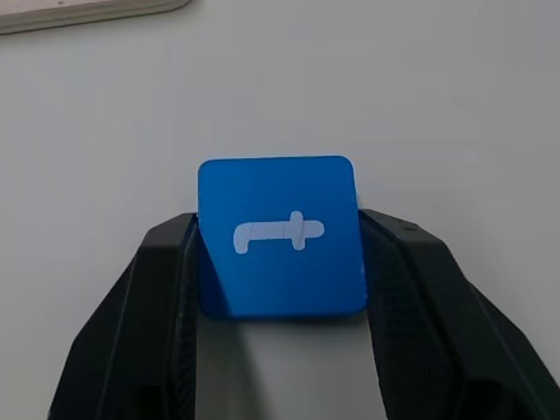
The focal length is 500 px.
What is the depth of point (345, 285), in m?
0.087
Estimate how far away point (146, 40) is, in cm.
11.6
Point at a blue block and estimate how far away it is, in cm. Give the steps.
Pixel: (280, 229)
Edge pixels: (278, 159), (284, 317)
Apparent size = sqrt((284 - 278)^2 + (317 - 159)^2) = 158 px
Real size ≈ 2.9 cm
Distance from the camera = focal length * real size / apparent size = 500 * 2.9 / 158 = 9.2 cm
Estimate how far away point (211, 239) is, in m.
0.090
